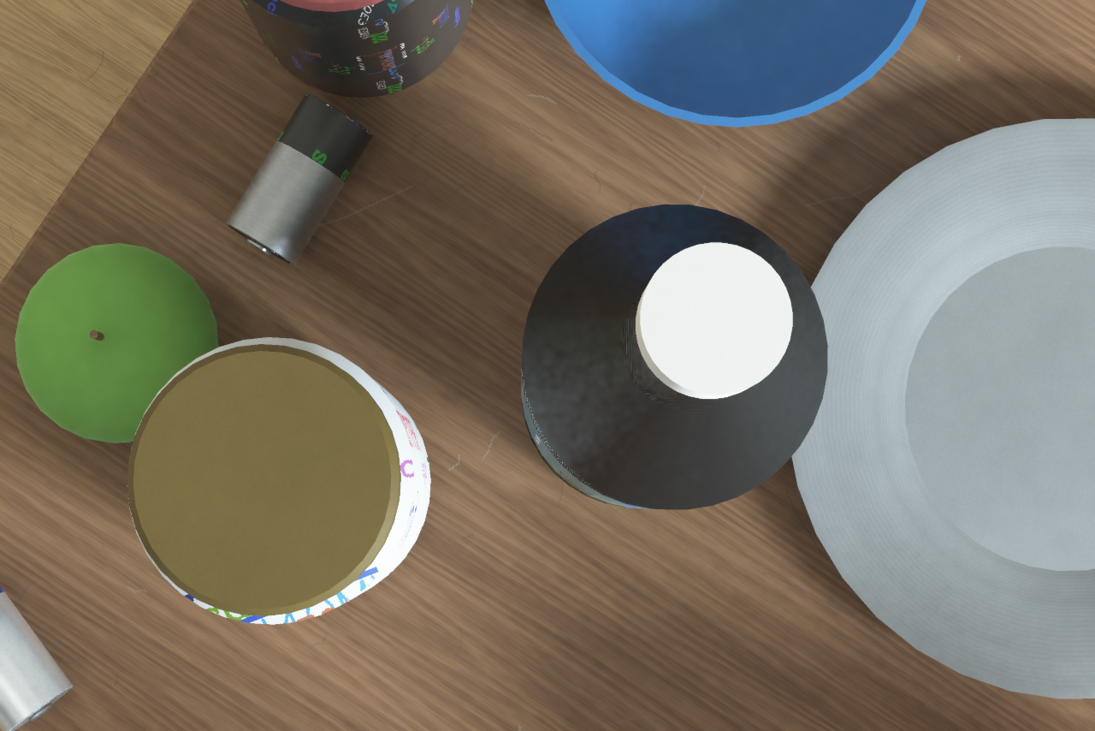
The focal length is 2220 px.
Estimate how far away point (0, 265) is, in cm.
154.1
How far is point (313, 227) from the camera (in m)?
0.722
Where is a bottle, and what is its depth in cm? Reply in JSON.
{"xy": [671, 359], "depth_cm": 43.5}
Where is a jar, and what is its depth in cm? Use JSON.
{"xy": [276, 481], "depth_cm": 59.2}
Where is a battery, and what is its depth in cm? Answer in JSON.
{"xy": [299, 179], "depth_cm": 71.3}
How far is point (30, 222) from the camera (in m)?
1.543
